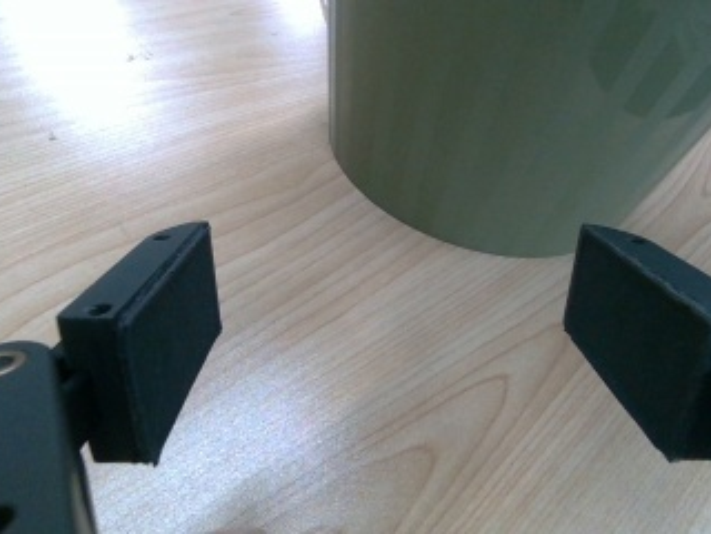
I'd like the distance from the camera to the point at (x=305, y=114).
The camera sees the point at (x=305, y=114) at a depth of 25.8 cm.
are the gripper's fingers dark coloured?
yes, they're black
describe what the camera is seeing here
two black gripper fingers are spread apart over a pale wood-grain surface. past them, near the top of the view, is the lower part of a smooth, rounded green object. bright light is reflecting off the surface on the left and near the bottom.
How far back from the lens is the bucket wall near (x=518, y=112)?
The camera depth at the bucket wall near (x=518, y=112) is 15.5 cm.
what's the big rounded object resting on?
a light wood-grain surface
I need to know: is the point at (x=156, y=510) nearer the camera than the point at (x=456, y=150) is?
yes
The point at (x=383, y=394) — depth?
The range from the camera to the point at (x=383, y=394) is 16.1 cm.
